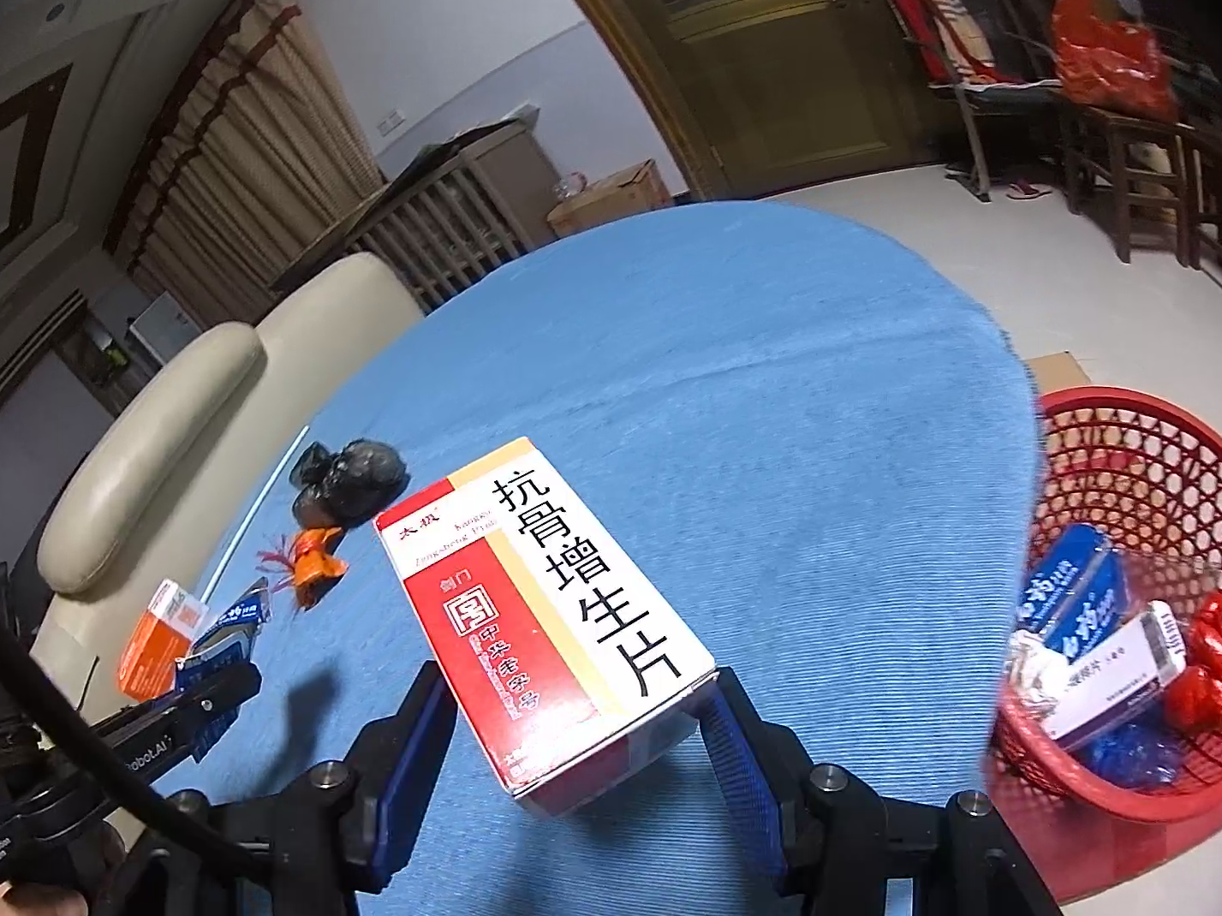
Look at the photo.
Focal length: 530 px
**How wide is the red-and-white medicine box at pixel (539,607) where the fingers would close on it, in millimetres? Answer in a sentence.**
The span of the red-and-white medicine box at pixel (539,607) from edge to edge is 46mm.

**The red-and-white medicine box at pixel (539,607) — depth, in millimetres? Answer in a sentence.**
The estimated depth of the red-and-white medicine box at pixel (539,607) from the camera is 108mm.

